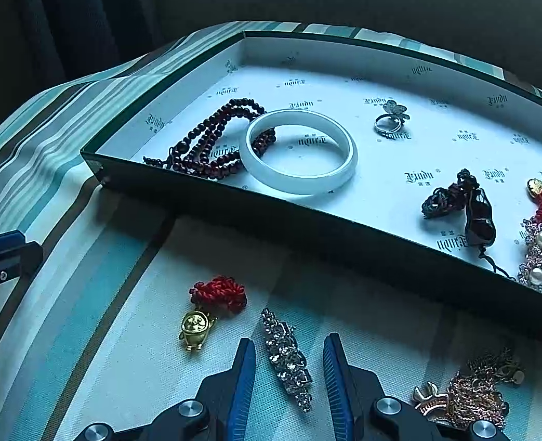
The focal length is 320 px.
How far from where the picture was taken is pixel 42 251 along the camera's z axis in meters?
0.174

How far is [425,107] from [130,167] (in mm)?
222

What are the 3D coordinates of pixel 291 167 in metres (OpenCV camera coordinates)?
(0.012, -0.032, 0.192)

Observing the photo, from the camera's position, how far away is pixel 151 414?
0.360 ft

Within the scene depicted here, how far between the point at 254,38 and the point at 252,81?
60 mm

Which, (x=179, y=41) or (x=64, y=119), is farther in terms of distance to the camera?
(x=179, y=41)

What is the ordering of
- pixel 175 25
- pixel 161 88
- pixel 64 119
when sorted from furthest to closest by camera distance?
1. pixel 175 25
2. pixel 64 119
3. pixel 161 88

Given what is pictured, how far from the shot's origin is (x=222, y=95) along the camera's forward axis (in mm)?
264

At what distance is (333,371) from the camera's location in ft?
0.291

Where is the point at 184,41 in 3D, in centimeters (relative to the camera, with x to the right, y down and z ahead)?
(-14.9, -30.9, 47.0)

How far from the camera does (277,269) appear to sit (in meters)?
0.148

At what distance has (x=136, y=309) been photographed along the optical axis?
143 mm

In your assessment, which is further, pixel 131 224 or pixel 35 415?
pixel 131 224

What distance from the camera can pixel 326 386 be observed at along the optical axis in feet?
0.365

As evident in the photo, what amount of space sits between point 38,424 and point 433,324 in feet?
0.664

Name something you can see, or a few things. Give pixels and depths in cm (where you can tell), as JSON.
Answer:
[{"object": "red knot", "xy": [220, 294], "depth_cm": 13.1}, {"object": "green box", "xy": [338, 237], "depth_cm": 12.6}, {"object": "ring", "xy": [391, 119]}, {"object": "dark bead strand", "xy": [208, 143]}, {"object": "white bangle", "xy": [301, 157]}, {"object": "rhinestone bar brooch", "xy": [288, 366], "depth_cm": 11.2}]

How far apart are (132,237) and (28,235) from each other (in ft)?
0.353

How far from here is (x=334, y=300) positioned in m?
0.135
